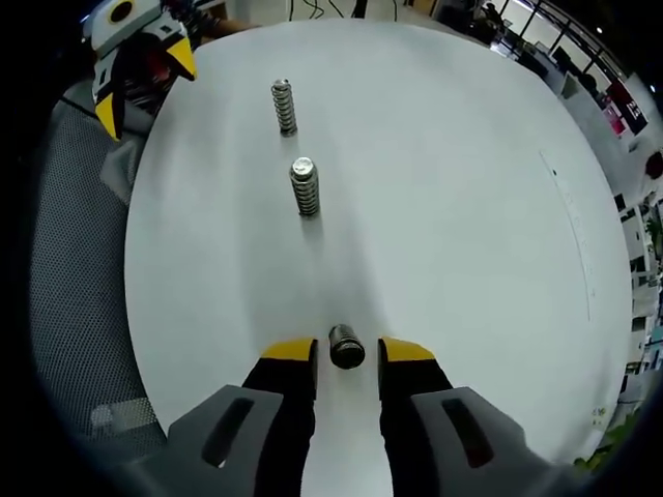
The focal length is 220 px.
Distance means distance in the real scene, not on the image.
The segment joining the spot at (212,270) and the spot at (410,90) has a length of 11.7 inches.
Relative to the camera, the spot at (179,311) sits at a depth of 5.4 inches.
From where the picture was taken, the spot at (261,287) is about 5.8 inches away.
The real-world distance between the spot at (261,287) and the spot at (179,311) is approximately 3.0 inches.
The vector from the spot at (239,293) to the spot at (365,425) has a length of 5.3 inches.
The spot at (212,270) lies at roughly 5.8 inches from the camera.
